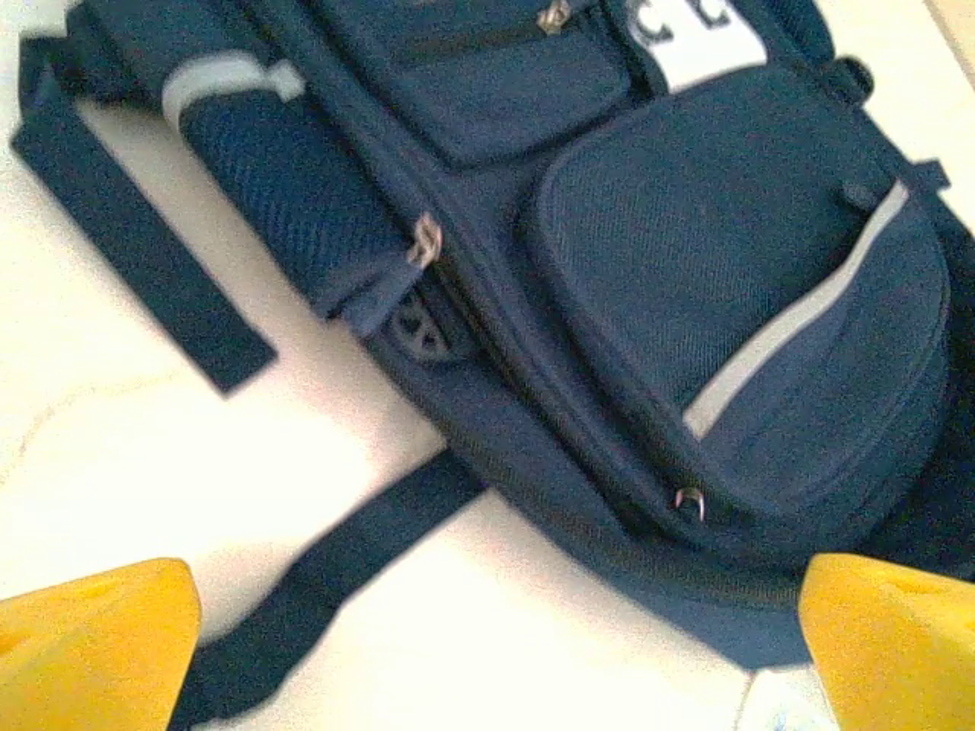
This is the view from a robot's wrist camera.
Q1. From the camera's view, which way, right or left, would the loose strap at (x=328, y=587) need to slide to meet the gripper?
A1. right

Q2. In standard image coordinates, is the x value of the bag at (x=657, y=276) less than half the image width?
A2. no

